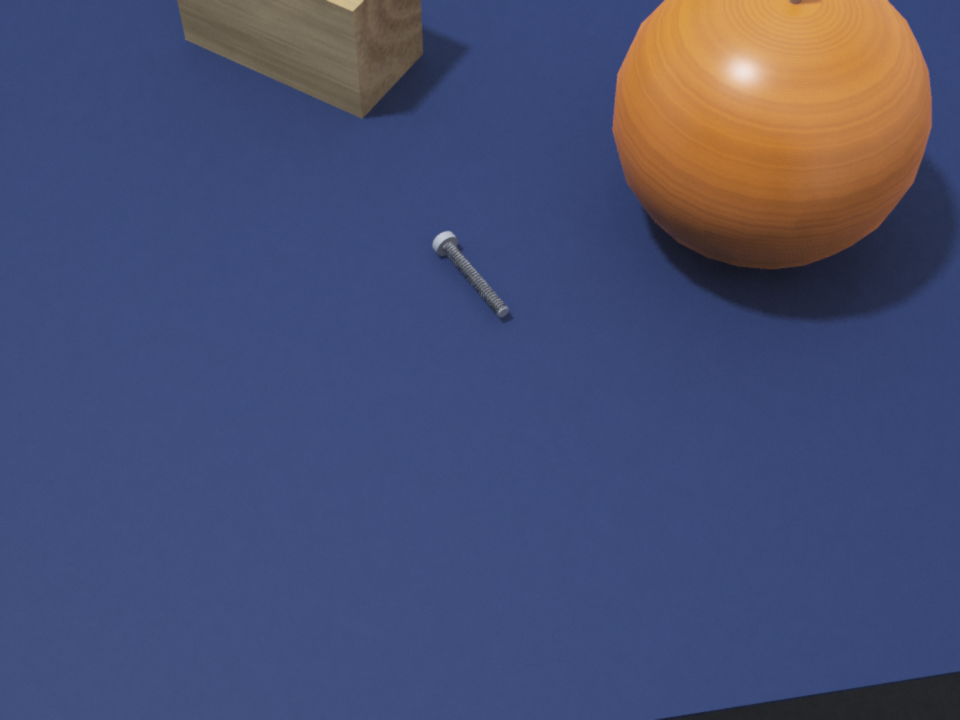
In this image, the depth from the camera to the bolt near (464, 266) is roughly 319 mm.
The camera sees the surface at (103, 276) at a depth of 322 mm.
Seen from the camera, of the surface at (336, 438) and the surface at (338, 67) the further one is the surface at (338, 67).
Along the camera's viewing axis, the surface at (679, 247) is 328 mm out.
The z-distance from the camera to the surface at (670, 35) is 290 mm.
